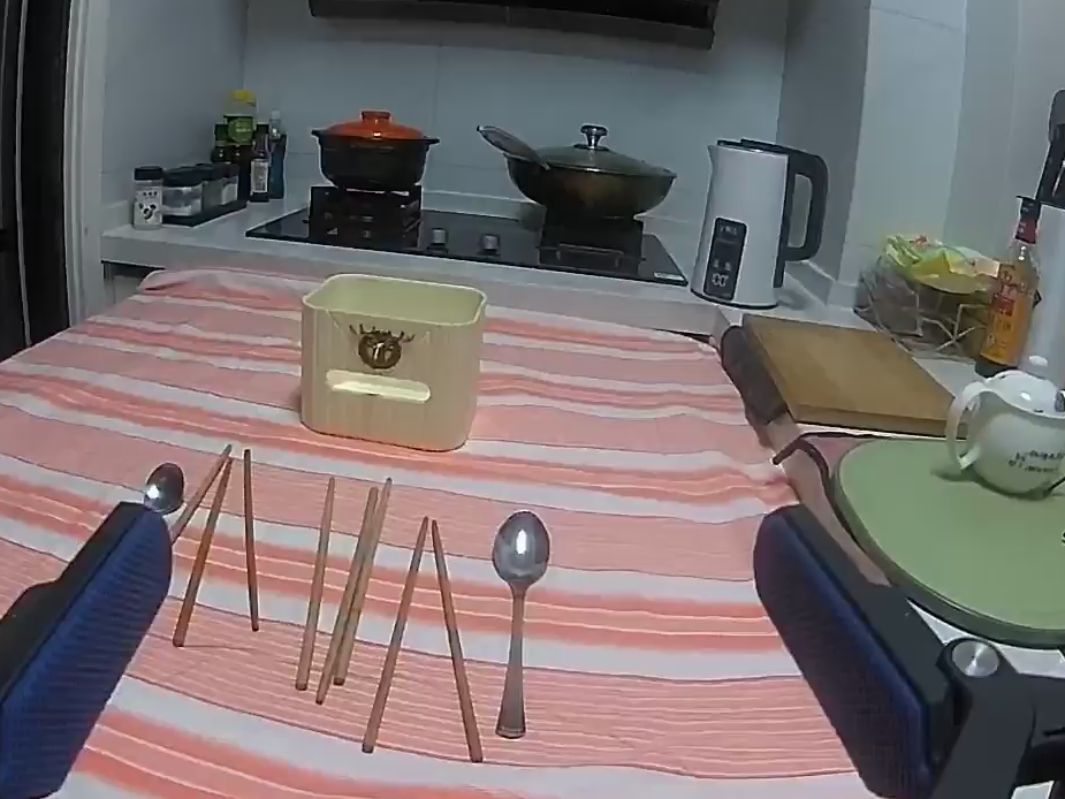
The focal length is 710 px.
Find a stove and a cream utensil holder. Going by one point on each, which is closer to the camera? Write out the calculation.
Stove: at (354, 220), depth ≈ 131.6 cm
Cream utensil holder: at (386, 350), depth ≈ 62.5 cm
Compare the depths: 62.5 < 131.6
Closer: cream utensil holder
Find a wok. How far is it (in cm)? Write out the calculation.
Location: (584, 183)
Opposite edges: (509, 173), (672, 171)
Size in the image = √((672 − 509)² + (173 − 171)²) = 163 px
Actual size ≈ 29.4 cm
Depth = focal length × actual size / size in the image = 710 × 29.4 / 163 = 128.1 cm
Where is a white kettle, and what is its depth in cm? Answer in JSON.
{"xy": [1019, 423], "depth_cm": 42.1}
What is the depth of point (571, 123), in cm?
154.4
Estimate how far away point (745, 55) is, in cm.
143.9
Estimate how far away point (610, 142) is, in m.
1.54
